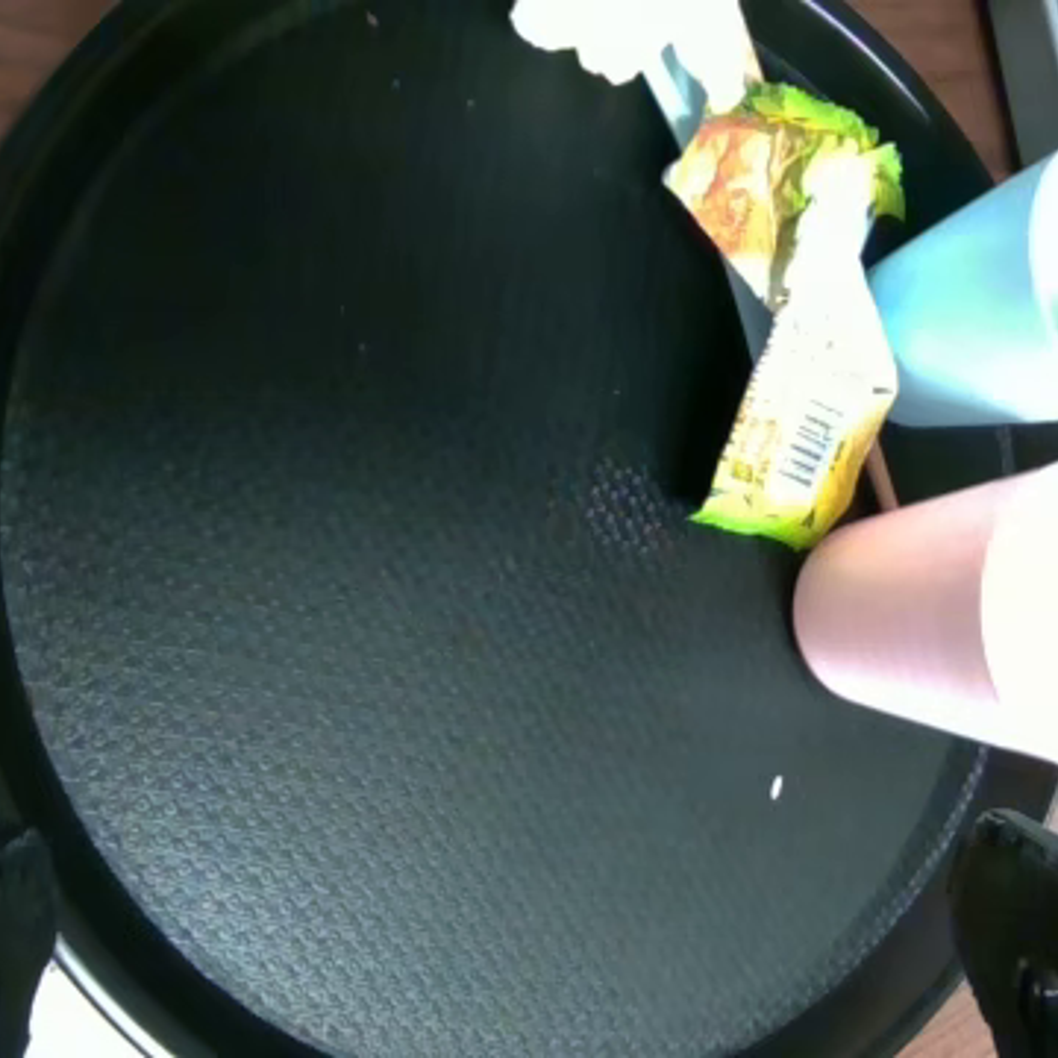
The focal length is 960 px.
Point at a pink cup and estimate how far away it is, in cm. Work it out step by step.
Position in the image: (991, 603)
Edge pixels: (961, 736), (1038, 471)
Size in pixels = √((1038 − 961)² + (736 − 471)²) = 276 px
True size ≈ 6.9 cm
Distance = focal length × true size ÷ size in pixels = 960 × 6.9 ÷ 276 = 24.0 cm
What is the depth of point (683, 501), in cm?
29.0
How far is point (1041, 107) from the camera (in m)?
0.345
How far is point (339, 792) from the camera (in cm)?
24.2
